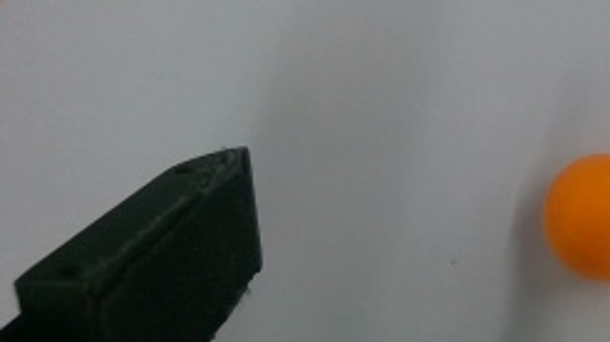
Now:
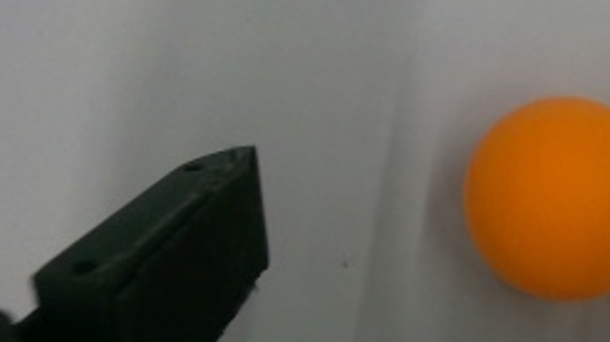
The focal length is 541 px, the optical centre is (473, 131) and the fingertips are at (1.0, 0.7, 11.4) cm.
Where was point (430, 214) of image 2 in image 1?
[513, 231]
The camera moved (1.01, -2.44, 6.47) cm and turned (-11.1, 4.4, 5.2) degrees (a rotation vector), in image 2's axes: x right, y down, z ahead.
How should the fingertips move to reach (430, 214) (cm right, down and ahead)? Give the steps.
Match in image 1: (513, 231)
Lens distortion: small
With the camera's turn undone = (513, 231) rotated by (11.1, -4.4, -5.2) degrees = (475, 123)
Shift in y = 123 - 214 = -91 px
Pixels from centre = 123 - 131 = -8 px
Depth = (focal length * move down - pixels from centre * move ahead) / shift = (541 * (-2.44) - (-8) * 6.47) / (-91) = (-1320.04 - (-51.76)) / (-91) = -1268.28 / (-91) = 13.9 cm
Right of the camera = (x - centre x) * depth / focal length = (430 - 473) * 13.9 / 541 = -1.1 cm
Down from the camera = (y - centre y) * depth / focal length = (214 - 131) * 13.9 / 541 = 2.1 cm
From the fingertips = (right, down, depth) - fingertips = (-1.1, 2.1, 13.9) - (1.0, 0.7, 11.4) = (-2.1, 1.4, 2.5) cm
Between the fingers? no
